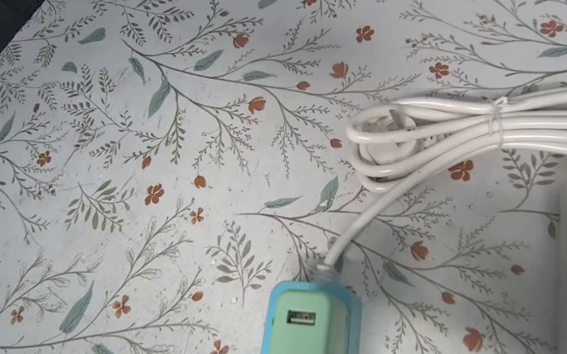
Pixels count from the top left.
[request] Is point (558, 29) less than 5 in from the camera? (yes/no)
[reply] no
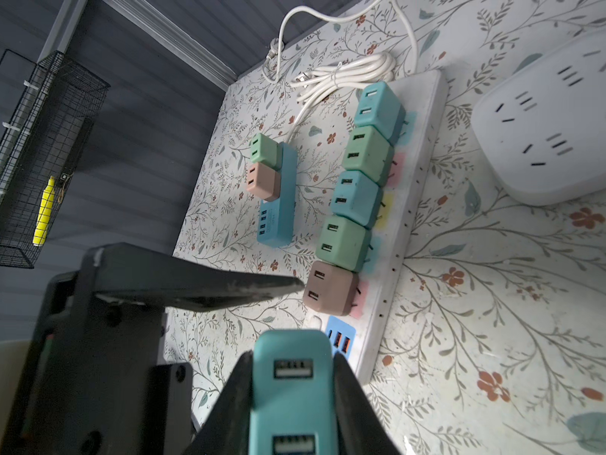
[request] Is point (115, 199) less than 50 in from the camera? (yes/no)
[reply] yes
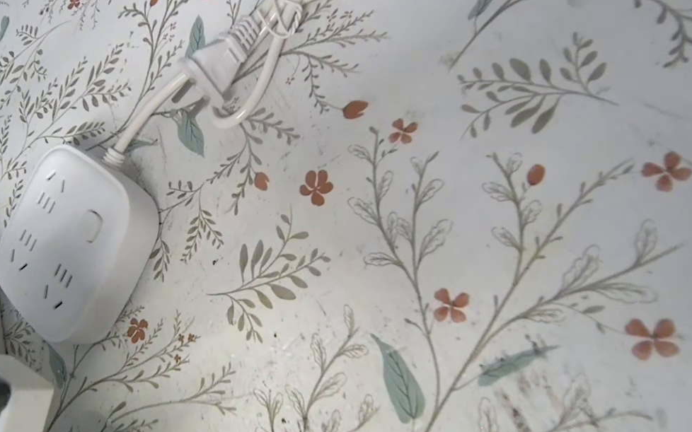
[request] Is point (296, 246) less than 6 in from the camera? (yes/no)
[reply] no
